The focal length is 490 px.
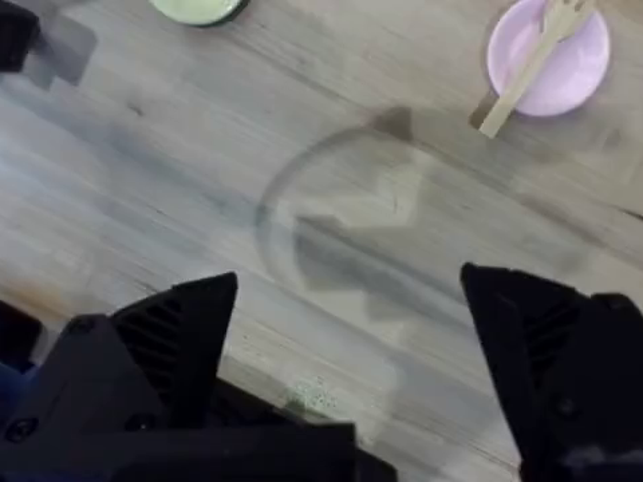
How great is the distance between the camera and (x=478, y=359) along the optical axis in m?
0.39

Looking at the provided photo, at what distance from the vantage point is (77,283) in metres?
0.41

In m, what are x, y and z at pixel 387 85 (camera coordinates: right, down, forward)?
(0.047, -0.110, 0.343)

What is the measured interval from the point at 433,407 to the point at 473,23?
0.30m

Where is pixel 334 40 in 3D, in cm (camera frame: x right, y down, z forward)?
(0.9, -14.0, 33.9)

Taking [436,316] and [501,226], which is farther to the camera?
[436,316]

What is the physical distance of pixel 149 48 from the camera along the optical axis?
35.5 cm

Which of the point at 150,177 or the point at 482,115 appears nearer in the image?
the point at 482,115

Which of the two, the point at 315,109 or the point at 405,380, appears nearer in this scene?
the point at 315,109

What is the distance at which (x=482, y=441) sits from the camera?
1.331 ft

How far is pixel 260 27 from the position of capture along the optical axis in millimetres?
343

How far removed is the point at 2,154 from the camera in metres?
0.39

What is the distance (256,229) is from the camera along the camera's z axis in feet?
1.25

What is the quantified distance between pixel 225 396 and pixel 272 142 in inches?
8.39

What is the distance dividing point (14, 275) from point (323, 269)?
0.25 m

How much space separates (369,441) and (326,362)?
8.1cm

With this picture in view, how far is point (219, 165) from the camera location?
37.1 centimetres
